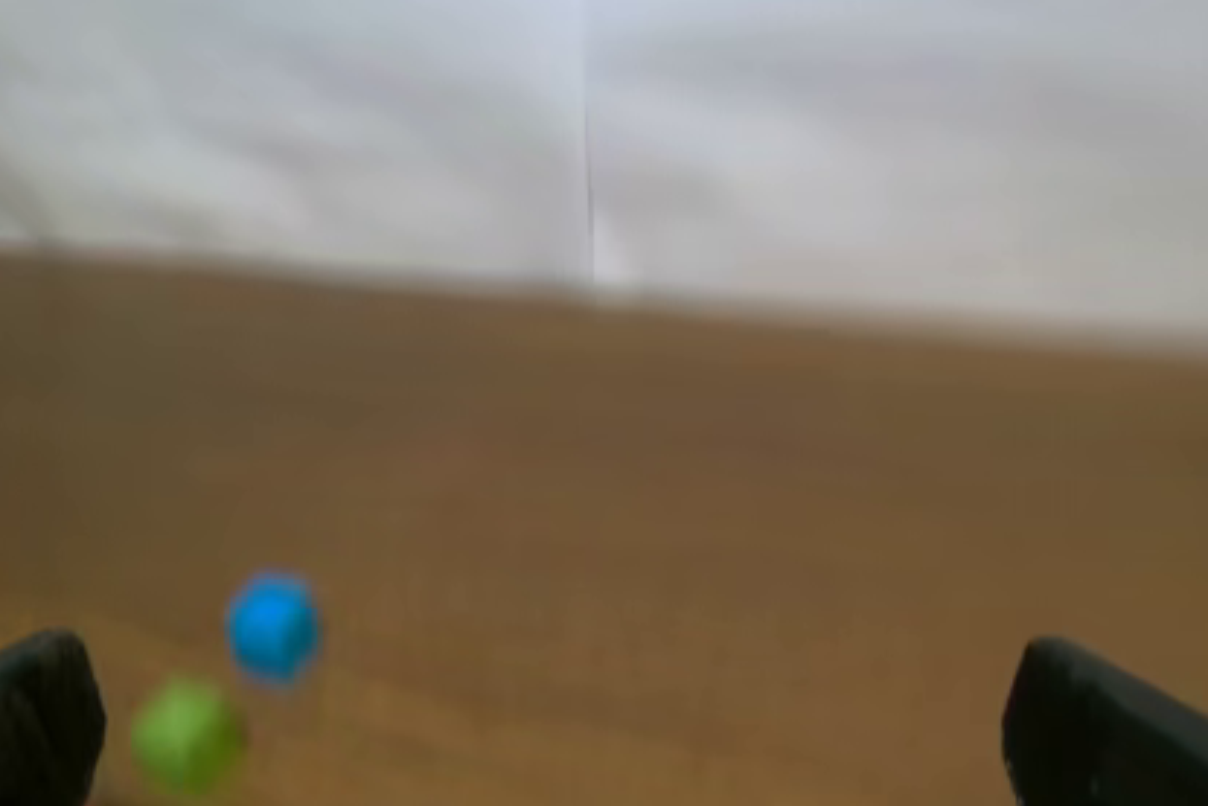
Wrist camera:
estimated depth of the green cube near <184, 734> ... 33.8 cm.
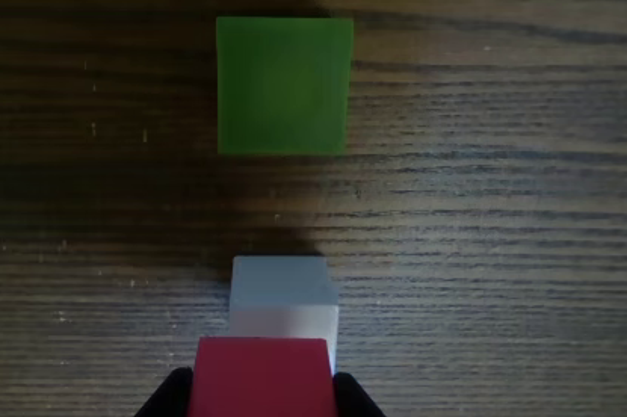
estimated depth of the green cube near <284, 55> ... 9.7 cm.
